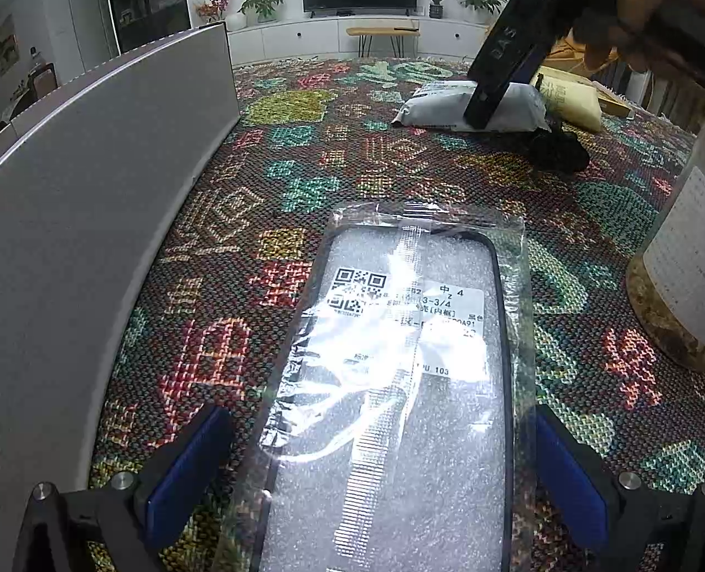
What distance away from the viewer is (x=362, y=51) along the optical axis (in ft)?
7.093

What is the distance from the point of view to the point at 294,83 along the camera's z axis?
0.382 metres

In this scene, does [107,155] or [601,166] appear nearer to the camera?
[107,155]

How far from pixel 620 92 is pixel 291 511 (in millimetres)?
2891

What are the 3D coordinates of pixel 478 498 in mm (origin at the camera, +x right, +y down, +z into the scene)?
(45, 78, 101)

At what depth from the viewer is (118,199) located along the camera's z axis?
5.79 inches

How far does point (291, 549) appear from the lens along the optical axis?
0.093 meters

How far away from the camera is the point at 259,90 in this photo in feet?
1.247

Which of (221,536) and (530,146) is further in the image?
(530,146)

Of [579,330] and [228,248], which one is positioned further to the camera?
[228,248]

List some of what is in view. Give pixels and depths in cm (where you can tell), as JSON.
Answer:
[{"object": "wipes pack", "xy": [436, 106], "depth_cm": 25.7}, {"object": "patterned tablecloth", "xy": [314, 150], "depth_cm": 25.6}, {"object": "grey panel", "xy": [65, 238]}]

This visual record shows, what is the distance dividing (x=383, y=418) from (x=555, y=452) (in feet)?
0.216

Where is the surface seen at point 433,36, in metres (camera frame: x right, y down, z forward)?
(0.579, -1.943, 2.060)

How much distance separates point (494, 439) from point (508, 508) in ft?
0.096

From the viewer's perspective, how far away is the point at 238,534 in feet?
0.314

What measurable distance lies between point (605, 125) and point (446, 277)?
0.354 m

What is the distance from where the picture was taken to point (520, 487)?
10.1 centimetres

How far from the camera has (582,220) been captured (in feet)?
0.646
